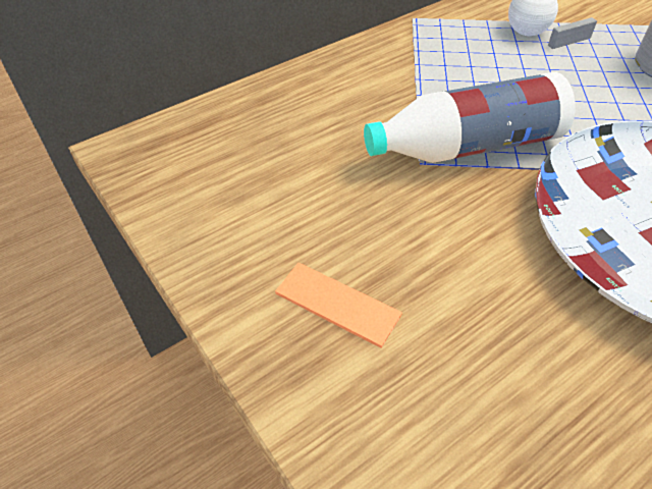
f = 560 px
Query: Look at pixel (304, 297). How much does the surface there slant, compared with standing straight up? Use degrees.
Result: About 89°
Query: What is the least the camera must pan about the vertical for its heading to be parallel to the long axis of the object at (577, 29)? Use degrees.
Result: About 66°
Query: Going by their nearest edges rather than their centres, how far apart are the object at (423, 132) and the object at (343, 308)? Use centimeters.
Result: About 13 cm
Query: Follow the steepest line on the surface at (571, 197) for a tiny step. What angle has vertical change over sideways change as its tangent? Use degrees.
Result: About 15°
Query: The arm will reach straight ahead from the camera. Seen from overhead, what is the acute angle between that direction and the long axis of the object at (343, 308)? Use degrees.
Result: About 59°
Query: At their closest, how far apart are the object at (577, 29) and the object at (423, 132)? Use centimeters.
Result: About 14 cm
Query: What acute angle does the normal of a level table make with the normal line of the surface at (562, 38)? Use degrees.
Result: About 89°
